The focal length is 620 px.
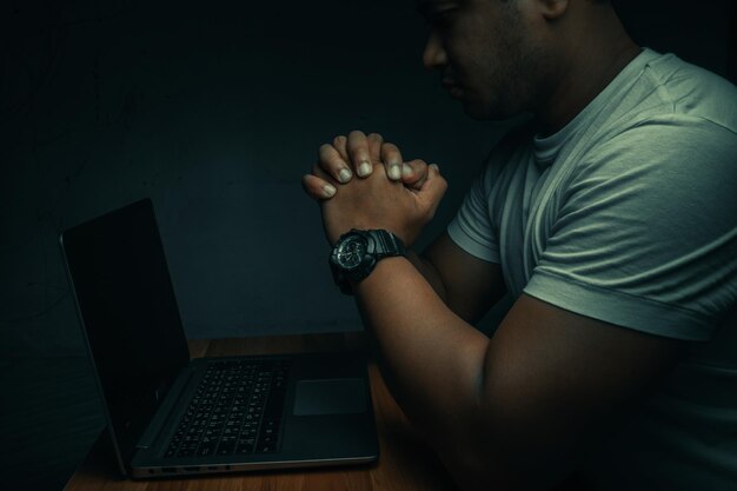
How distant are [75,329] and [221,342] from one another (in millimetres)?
507

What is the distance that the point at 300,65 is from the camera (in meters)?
1.48

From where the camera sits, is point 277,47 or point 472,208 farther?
point 277,47

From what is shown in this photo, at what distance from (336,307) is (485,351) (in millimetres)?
901

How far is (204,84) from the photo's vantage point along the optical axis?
147cm

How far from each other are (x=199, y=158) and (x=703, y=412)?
1.18 m

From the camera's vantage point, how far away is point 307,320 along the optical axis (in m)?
1.60

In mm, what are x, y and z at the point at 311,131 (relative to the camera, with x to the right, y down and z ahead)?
(-138, -277, 1510)

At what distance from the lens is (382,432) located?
0.88m

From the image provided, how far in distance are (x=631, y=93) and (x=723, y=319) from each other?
31cm

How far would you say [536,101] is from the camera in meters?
0.97

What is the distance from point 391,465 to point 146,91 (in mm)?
1078

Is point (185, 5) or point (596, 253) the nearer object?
point (596, 253)

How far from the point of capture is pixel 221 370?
1054mm

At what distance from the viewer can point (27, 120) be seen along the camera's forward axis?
1.45m

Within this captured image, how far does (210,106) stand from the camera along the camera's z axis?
4.87ft

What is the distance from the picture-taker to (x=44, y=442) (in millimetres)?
1386

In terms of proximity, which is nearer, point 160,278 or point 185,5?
point 160,278

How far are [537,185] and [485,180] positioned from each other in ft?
0.75

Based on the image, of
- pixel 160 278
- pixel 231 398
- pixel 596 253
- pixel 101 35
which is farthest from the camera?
pixel 101 35

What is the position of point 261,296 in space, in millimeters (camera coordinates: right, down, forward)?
(-270, 128, 1578)

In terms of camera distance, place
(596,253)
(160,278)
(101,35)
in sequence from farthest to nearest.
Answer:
(101,35) > (160,278) > (596,253)

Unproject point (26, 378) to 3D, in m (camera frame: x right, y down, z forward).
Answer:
(-0.82, 0.32, 1.50)
